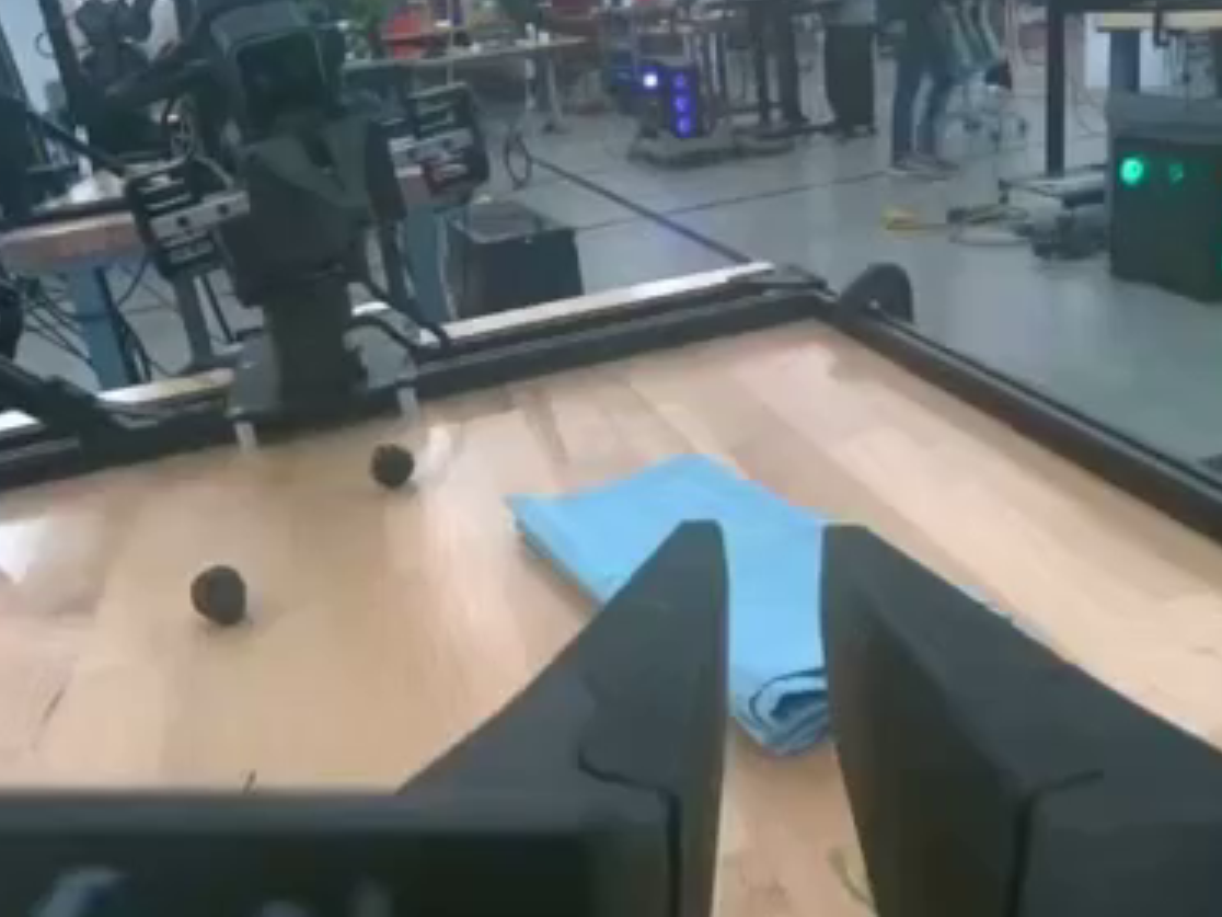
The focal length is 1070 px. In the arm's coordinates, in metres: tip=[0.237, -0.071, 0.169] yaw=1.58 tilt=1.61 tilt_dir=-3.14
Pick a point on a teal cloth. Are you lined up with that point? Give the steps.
Teal cloth: pixel (599, 527)
Spot straight below the gripper: below the image
Gap right in the image ~ -0.069 m
Gap up in the image ~ 0.365 m
Image right, in the arm's axes = (cos(yaw), sin(yaw)) = (cos(1.58), sin(1.58)) = (-0.009, 1.000)
Image up, in the arm's axes = (-sin(yaw), cos(yaw)) = (-1.000, -0.009)
Move = gap right * image right + gap up * image up = -0.069 * (-0.009, 1.000) + 0.365 * (-1.000, -0.009) = (-0.364, -0.072) m
New position = tip + move = (0.237, -0.071) + (-0.364, -0.072) = (-0.127, -0.143) m
Distance to move = sqrt((-0.364)**2 + (-0.072)**2) = 0.371 m
Lined up (within 0.02 m)? 0.371 >= 0.02, so no
